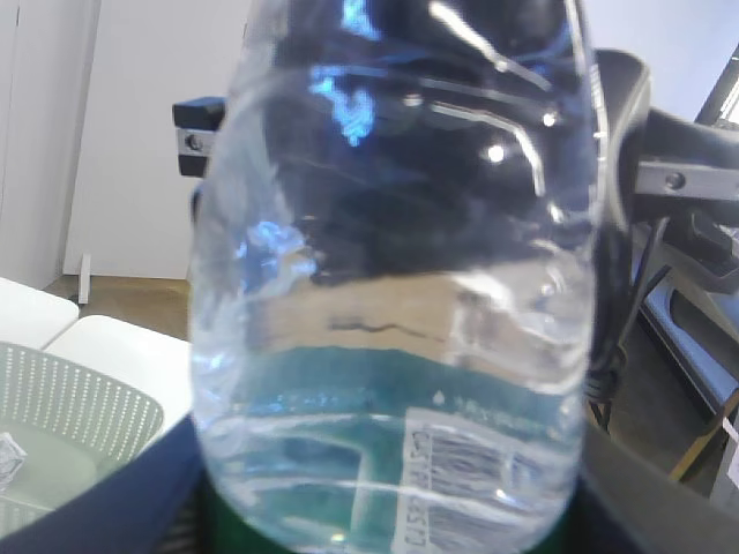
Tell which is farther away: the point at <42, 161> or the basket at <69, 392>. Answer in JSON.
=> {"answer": "point at <42, 161>"}
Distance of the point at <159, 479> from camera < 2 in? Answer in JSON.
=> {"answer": false}
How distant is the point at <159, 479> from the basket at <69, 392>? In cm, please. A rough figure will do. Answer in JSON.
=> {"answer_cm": 60}
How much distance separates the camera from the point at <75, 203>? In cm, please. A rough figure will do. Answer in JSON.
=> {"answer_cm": 208}
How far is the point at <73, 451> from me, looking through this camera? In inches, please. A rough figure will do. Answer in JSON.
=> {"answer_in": 24}
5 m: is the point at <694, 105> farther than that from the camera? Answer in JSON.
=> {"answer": false}
